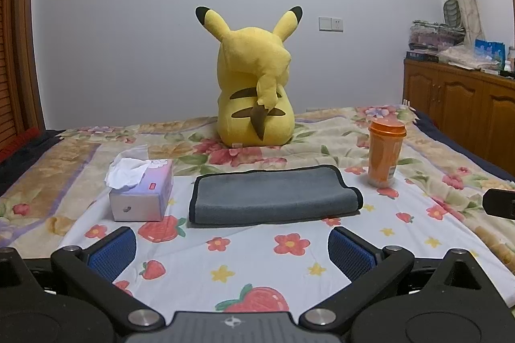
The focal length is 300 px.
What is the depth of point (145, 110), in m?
1.84
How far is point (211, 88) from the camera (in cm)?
183.0
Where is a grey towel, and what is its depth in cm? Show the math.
Pixel: (308, 193)
Edge pixels: (190, 202), (358, 189)
Span in the image = √((358 − 190)² + (202 − 189)²) = 169 px
Physical span ≈ 29.9 cm
Distance from the camera = focal length × physical span ÷ span in the image = 300 × 29.9 ÷ 169 = 53.1 cm
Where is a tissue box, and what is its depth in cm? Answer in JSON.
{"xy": [143, 202], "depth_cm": 48.3}
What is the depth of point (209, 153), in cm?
82.2
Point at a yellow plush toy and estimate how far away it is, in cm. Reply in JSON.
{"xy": [254, 107], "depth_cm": 82.1}
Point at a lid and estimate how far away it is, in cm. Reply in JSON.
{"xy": [391, 127], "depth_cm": 53.6}
